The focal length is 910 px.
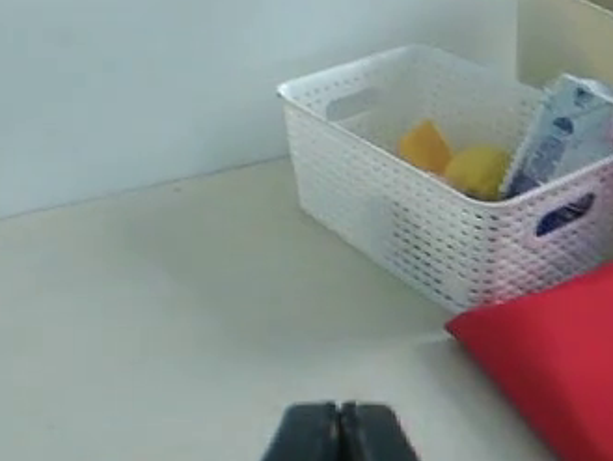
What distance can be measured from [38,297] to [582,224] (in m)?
0.348

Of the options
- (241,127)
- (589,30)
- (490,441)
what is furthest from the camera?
(241,127)

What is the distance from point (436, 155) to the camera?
26.30 inches

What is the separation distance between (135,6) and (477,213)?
0.955 ft

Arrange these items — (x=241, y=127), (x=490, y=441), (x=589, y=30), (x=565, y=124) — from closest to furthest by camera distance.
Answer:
(x=490, y=441) < (x=565, y=124) < (x=589, y=30) < (x=241, y=127)

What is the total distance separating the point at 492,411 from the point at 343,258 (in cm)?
17.0

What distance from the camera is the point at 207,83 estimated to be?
69.2cm

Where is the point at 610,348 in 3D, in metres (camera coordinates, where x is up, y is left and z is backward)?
(-0.064, -0.166, -0.496)

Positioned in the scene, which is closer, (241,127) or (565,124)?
(565,124)

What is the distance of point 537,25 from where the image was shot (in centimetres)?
68.4

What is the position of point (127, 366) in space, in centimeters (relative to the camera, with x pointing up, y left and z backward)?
(-7.8, 10.3, -53.3)

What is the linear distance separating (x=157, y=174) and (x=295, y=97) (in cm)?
13.3

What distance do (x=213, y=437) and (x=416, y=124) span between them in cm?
34.4

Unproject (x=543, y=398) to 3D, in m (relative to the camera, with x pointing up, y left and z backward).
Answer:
(-0.087, -0.122, -0.471)

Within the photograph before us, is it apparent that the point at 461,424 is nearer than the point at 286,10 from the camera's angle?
Yes

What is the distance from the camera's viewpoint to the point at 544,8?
66.7cm

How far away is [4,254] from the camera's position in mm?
639

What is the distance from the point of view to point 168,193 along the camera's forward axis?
0.706m

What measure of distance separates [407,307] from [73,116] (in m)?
0.277

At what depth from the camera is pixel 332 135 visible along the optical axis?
599mm

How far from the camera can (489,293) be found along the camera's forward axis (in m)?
0.542

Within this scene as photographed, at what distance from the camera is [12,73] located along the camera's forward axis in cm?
62.8

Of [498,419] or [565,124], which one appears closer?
[498,419]
